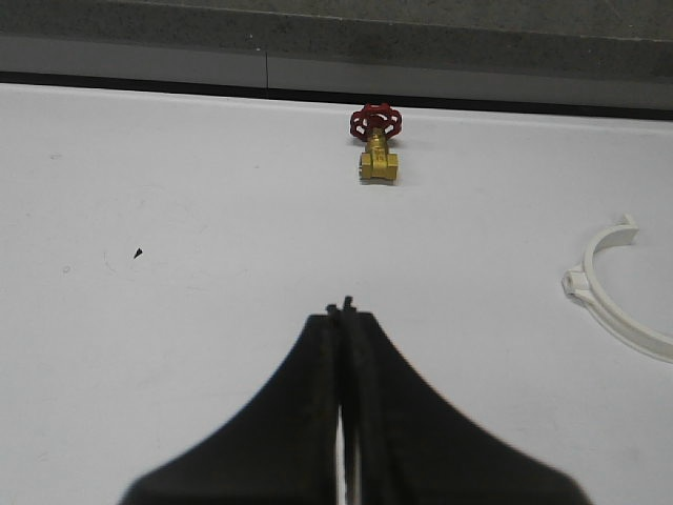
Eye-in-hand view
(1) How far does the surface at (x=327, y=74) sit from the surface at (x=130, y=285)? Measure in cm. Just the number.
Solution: 30.8
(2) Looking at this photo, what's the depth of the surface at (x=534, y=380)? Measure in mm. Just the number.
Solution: 359
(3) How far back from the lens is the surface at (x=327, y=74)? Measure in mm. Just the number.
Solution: 561
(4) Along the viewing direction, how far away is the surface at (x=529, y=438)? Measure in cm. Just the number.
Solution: 33.0
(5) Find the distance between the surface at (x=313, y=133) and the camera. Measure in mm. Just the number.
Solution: 540
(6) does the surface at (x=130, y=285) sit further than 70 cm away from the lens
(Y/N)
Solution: N.
